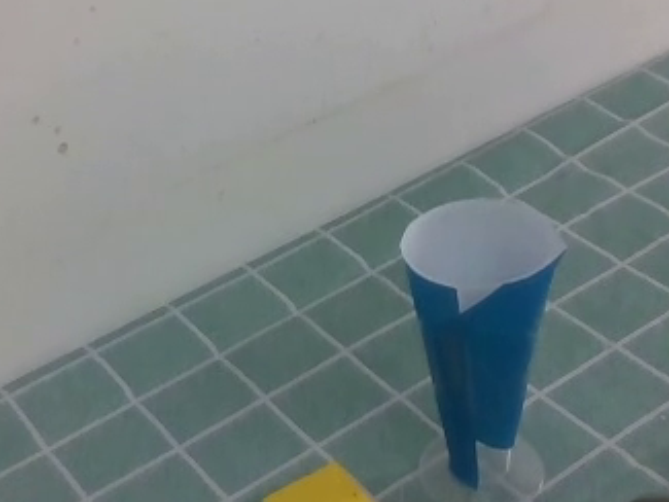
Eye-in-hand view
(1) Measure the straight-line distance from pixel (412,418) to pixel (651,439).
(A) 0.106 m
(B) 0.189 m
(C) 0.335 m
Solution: A
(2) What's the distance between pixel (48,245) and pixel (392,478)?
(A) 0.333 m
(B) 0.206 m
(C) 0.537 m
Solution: B
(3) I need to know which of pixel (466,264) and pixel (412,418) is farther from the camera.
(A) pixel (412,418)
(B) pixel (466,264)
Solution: A
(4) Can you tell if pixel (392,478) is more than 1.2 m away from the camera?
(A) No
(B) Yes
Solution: A
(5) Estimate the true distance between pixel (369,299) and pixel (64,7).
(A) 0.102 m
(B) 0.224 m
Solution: B
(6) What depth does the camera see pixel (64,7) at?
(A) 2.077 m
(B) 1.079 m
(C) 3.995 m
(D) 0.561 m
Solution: D
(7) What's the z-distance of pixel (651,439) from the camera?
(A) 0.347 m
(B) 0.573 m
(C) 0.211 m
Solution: B
